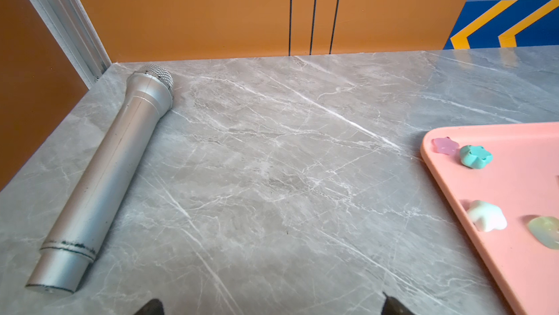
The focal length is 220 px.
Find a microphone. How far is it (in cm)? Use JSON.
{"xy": [105, 180], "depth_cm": 17.9}
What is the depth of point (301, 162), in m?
0.222
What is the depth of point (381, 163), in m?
0.219
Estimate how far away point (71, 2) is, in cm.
32.8
